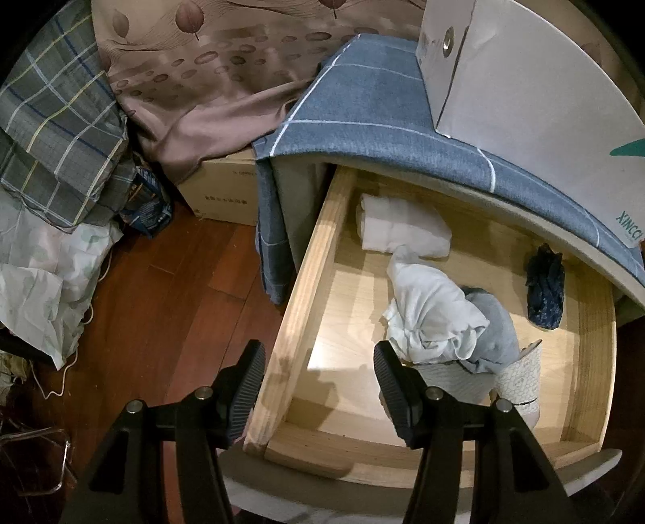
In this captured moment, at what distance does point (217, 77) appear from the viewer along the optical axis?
0.383 meters

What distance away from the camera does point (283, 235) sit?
230mm

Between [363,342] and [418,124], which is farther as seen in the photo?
[363,342]

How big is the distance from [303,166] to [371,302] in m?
0.141

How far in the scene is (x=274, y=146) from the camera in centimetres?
12.8

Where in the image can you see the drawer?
(310,258)

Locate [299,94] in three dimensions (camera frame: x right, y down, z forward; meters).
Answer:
(-0.041, -0.383, 0.419)

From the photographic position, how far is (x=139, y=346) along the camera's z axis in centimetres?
52.5

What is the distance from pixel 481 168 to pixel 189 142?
54.4cm

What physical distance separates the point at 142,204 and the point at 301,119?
65.3 centimetres

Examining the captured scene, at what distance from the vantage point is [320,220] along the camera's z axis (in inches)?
7.30

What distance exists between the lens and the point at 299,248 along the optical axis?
0.248 meters

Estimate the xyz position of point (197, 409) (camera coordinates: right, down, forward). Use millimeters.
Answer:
(-39, 42, 64)

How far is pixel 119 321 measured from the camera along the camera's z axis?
55.0 cm

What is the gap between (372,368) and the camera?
21.2 cm

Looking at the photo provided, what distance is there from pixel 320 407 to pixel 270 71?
0.573m

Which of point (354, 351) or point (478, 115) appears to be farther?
point (354, 351)
